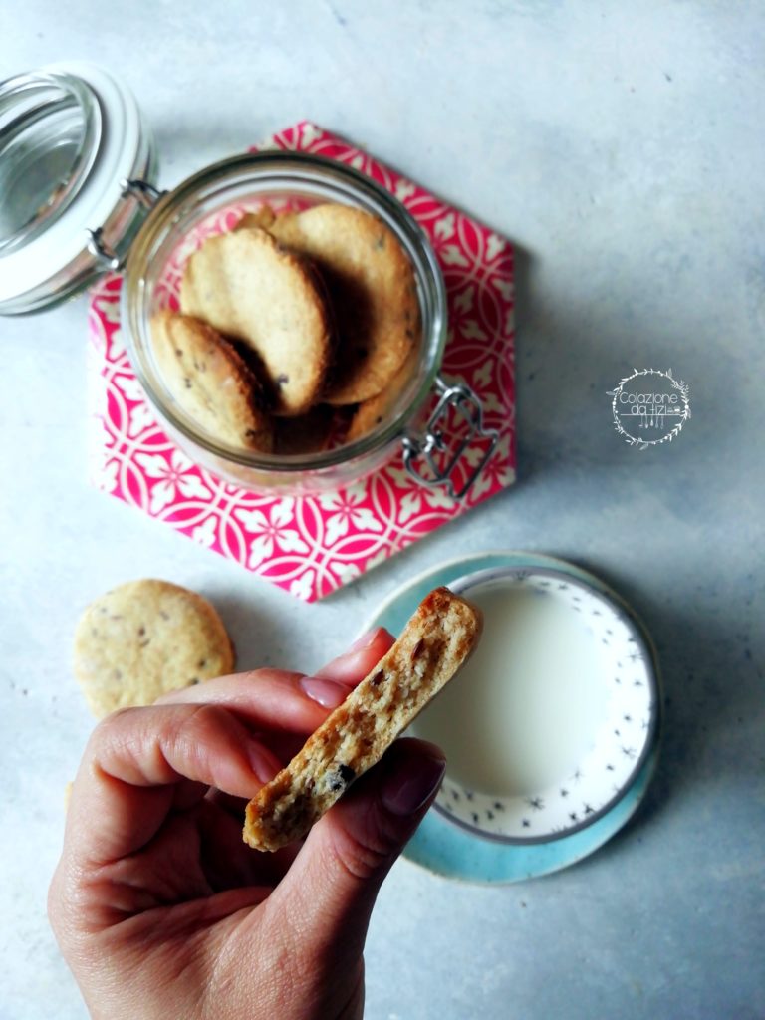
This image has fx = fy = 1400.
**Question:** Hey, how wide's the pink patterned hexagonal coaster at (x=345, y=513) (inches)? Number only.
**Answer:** 7

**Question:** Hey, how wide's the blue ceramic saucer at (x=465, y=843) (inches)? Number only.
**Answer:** 5

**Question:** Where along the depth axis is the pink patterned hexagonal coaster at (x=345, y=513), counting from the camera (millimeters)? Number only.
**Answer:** 570

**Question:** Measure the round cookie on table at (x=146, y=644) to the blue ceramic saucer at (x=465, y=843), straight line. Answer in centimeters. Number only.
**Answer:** 15

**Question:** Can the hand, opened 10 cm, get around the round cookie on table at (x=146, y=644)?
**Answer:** Yes

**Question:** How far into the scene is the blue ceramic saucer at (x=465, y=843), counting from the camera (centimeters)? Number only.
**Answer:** 56

